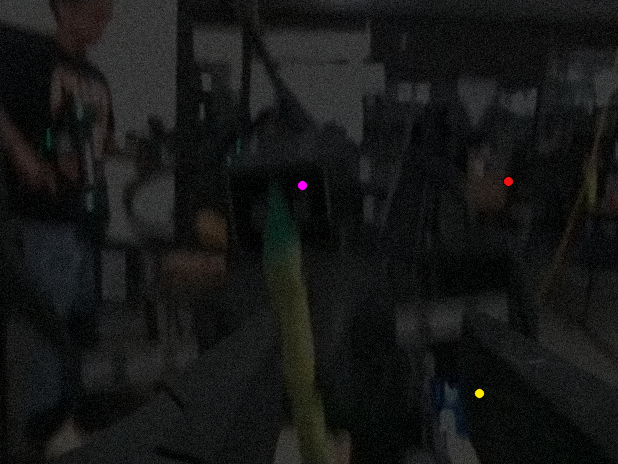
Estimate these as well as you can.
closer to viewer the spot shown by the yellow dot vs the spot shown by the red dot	The spot shown by the yellow dot
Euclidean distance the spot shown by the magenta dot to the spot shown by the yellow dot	0.17 m
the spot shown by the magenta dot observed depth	0.26 m
